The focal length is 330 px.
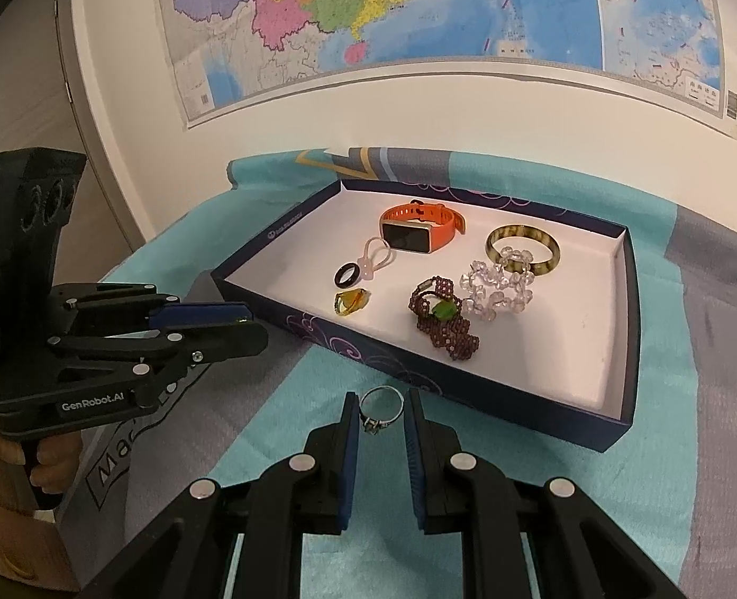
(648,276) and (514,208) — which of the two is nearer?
(648,276)

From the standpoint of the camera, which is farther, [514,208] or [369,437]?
[514,208]

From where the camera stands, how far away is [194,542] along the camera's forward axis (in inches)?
1.80

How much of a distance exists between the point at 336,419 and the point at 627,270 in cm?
22.4

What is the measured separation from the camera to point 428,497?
67 millimetres

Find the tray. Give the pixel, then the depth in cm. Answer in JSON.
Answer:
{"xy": [378, 361], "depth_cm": 17.6}

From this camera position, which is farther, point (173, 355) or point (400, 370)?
point (400, 370)

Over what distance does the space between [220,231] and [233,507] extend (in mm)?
386

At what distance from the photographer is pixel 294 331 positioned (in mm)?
216

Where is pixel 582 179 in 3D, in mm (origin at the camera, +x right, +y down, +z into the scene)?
(212, -125, 258)

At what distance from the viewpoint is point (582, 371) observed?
154 millimetres

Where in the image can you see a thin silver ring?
(380, 409)

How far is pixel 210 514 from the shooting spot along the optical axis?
0.056 metres

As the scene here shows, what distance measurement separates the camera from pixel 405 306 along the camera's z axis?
8.65 inches

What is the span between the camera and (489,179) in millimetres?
313

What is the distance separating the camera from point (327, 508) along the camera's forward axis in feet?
0.214

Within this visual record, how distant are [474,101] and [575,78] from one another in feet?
0.378

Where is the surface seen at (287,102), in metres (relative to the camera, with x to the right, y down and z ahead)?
(-0.126, -0.305, 0.422)

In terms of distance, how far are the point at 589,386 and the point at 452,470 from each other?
12.7 cm
